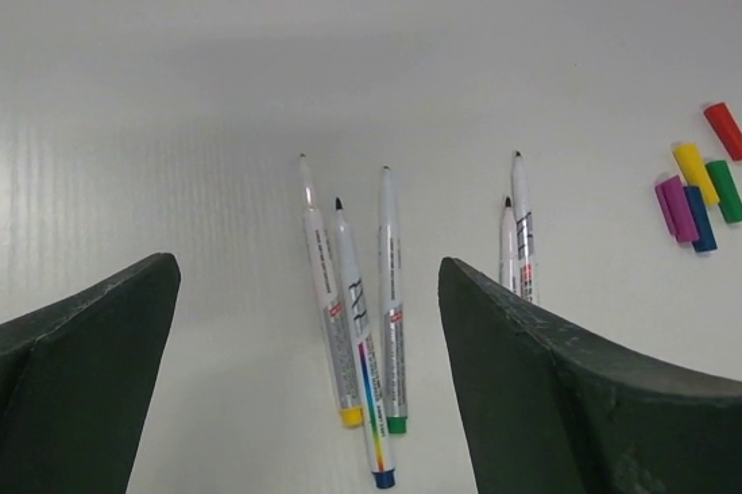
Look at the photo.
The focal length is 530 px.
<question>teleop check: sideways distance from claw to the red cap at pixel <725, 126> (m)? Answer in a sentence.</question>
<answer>In the left-right direction, the red cap at pixel <725, 126> is displaced from the claw by 0.264 meters right.</answer>
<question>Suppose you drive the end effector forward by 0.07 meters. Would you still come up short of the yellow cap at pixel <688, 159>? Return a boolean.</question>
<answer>True</answer>
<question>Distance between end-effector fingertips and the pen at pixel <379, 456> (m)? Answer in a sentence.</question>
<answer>The straight-line distance between the gripper tips and the pen at pixel <379, 456> is 0.130 meters.</answer>
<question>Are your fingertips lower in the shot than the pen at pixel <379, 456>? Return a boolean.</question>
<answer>False.</answer>
